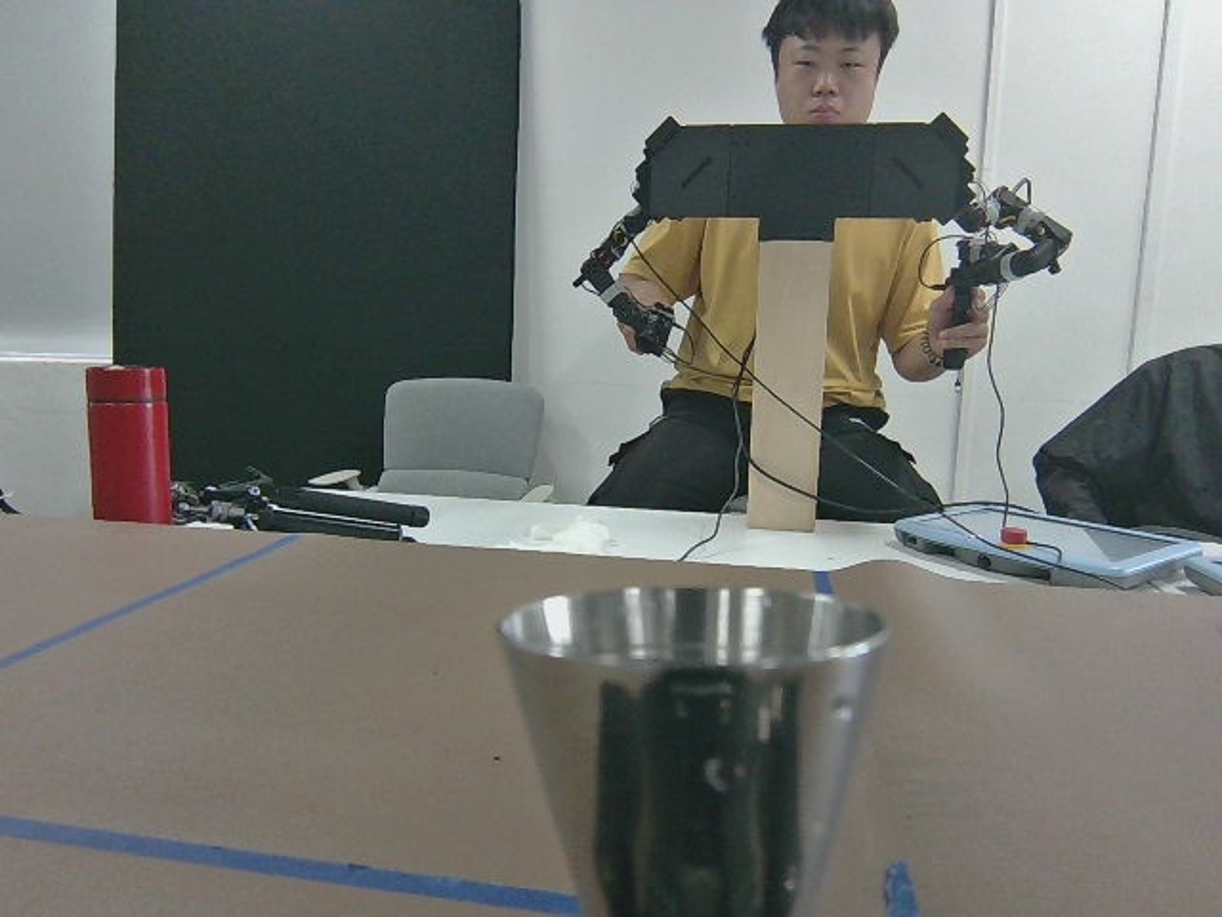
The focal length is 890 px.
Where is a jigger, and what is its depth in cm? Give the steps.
Position in the image: (694, 715)
Opposite edges: (535, 752), (852, 752)
Size in the image = 852 − 535 = 317 px
Actual size ≈ 7.2 cm
Depth = focal length × actual size / size in the image = 890 × 7.2 / 317 = 20.2 cm
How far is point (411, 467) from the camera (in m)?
2.37
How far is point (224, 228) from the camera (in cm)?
245.5
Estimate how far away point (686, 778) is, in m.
0.18
